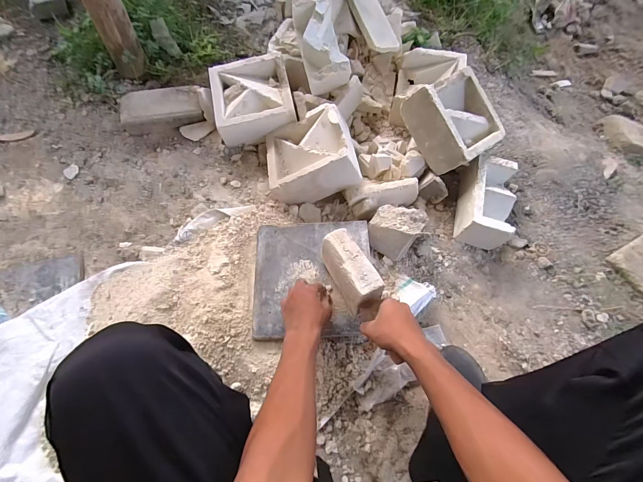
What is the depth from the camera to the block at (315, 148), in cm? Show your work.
Edges: (267, 170), (352, 141)
Actual size parallel to the image plane ≈ 22.3 cm
Size in pixels = sqrt((352 - 267)^2 + (170 - 141)^2) = 90 px
Focal length ≈ 320 px
Distance from the camera = focal length * actual size / size in pixels = 320 * 22.3 / 90 = 79.3 cm
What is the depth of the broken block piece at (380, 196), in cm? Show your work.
Edges: (348, 205), (418, 182)
Actual size parallel to the image plane ≈ 17.7 cm
Size in pixels = sqrt((418 - 348)^2 + (205 - 182)^2) = 74 px
Distance from the camera = focal length * actual size / size in pixels = 320 * 17.7 / 74 = 76.5 cm
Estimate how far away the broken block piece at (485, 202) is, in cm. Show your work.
Edges: (493, 156), (481, 248)
Actual size parallel to the image plane ≈ 22.9 cm
Size in pixels = sqrt((493 - 481)^2 + (248 - 156)^2) = 93 px
Distance from the camera = focal length * actual size / size in pixels = 320 * 22.9 / 93 = 78.8 cm
